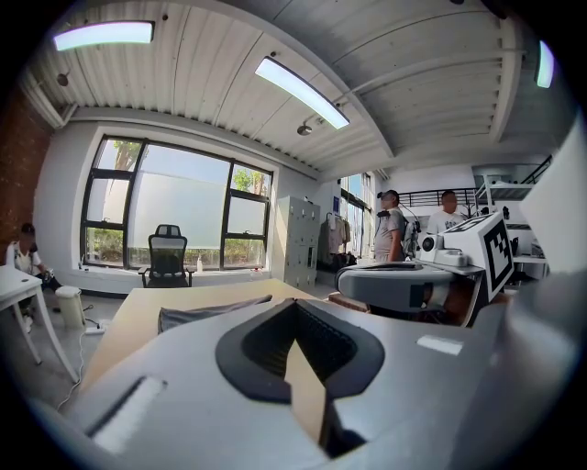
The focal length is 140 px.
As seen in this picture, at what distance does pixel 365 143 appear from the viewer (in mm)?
2103

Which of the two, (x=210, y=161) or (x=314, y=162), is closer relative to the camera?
(x=210, y=161)

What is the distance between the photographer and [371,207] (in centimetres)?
600.7

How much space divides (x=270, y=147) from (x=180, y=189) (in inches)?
73.96

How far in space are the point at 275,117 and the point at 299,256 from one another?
2.404 meters

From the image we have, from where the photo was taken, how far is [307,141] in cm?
230.6

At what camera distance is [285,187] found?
292.0 cm

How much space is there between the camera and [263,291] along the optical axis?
0.840 metres

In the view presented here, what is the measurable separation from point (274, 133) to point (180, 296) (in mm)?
2612

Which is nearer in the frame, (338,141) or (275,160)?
(338,141)

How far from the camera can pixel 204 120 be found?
5.526ft

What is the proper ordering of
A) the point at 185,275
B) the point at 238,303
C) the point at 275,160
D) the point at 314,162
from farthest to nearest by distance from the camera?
the point at 314,162 → the point at 275,160 → the point at 185,275 → the point at 238,303

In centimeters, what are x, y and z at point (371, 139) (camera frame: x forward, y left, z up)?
(196.2, -140.8, 163.1)

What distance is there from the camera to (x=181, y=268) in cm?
153.5

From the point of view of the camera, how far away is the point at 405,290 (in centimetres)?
8.1

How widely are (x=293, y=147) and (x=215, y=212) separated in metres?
1.985

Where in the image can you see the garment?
(206, 316)

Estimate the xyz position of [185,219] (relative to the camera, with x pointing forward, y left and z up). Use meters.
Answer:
(2.050, 1.812, 0.222)
